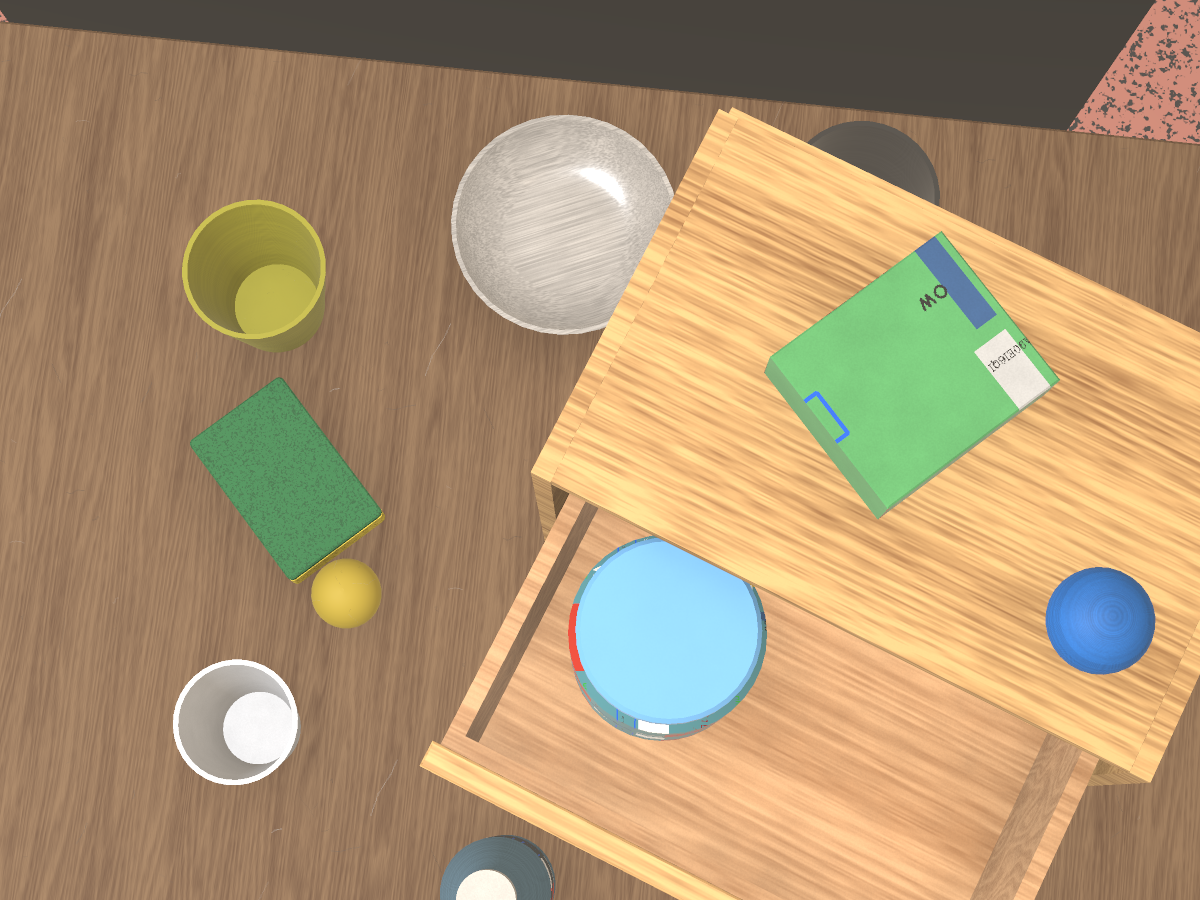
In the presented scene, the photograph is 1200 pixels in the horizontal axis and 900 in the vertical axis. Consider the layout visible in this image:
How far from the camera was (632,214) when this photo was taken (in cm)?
134.0

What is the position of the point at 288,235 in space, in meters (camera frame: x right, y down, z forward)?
(-0.191, -0.132, 1.286)

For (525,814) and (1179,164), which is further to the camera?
(1179,164)

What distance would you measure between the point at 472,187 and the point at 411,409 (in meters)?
0.146

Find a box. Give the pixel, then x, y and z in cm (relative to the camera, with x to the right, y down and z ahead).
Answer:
(909, 374), at (12.9, -3.1, 87.2)

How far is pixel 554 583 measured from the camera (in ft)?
3.244

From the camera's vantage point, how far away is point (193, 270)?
4.117 ft

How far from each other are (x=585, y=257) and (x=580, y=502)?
0.432m

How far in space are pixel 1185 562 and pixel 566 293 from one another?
53.8cm

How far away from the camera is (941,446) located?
86.7 centimetres

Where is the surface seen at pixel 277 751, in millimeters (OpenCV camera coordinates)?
(-198, 185, 1285)

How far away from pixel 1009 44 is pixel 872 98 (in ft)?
0.644

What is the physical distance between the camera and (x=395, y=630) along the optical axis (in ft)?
4.269

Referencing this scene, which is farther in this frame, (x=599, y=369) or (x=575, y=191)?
(x=575, y=191)

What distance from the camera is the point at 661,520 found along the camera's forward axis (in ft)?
2.938

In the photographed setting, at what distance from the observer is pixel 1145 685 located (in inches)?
34.79

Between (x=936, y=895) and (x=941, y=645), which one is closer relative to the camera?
(x=941, y=645)

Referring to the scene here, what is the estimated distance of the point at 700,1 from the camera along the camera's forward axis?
1.809 m
